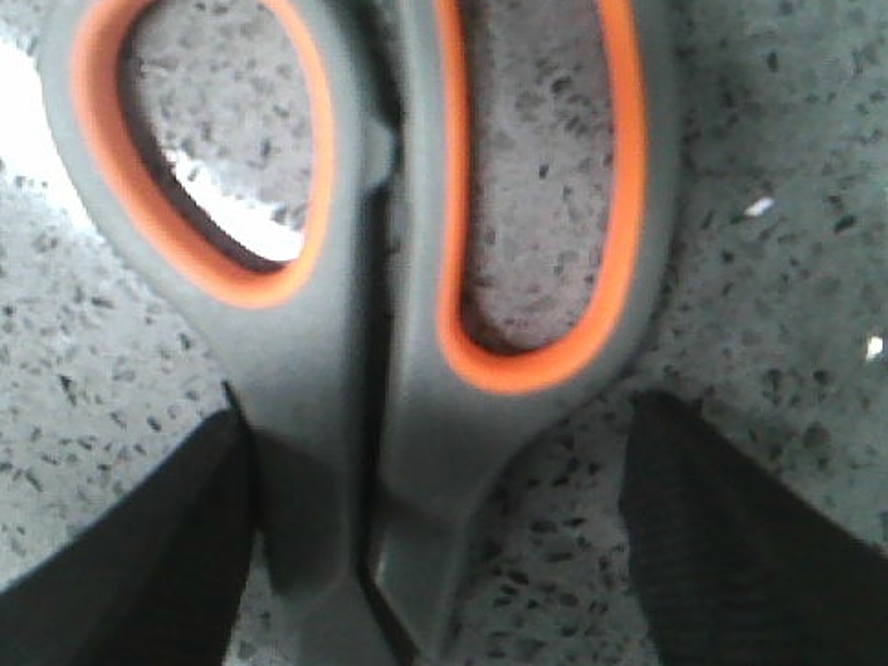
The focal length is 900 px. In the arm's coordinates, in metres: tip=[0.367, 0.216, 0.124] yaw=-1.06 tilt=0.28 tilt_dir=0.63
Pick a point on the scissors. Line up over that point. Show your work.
Scissors: pixel (369, 529)
Going straight down, the gripper lands at: (452, 469)
Offset right in the image ≈ -0.011 m
Offset up in the image ≈ -0.008 m
Image right, in the arm's axes = (cos(yaw), sin(yaw)) = (cos(-1.06), sin(-1.06)) = (0.489, -0.872)
Image up, in the arm's axes = (-sin(yaw), cos(yaw)) = (0.872, 0.489)
Move = offset right * image right + offset up * image up = -0.011 * (0.489, -0.872) + (-0.008) * (0.872, 0.489) = (-0.012, 0.006) m
Goal = tip + move = (0.367, 0.216) + (-0.012, 0.006) = (0.355, 0.222) m
Length of the move = sqrt((-0.012)^2 + 0.006^2) = 0.013 m
Lined up to begin with (within 0.02 m)? 0.013 < 0.02, so yes
